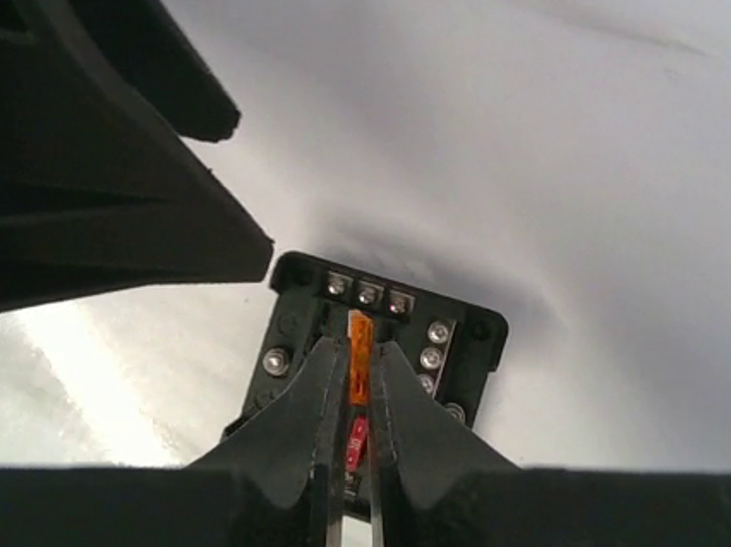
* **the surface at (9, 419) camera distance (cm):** 28.7
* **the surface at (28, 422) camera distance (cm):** 28.5
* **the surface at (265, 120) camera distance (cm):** 28.7
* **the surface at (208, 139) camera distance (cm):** 22.6
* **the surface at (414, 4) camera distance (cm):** 28.6
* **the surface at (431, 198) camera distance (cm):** 27.8
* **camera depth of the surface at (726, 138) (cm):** 27.0
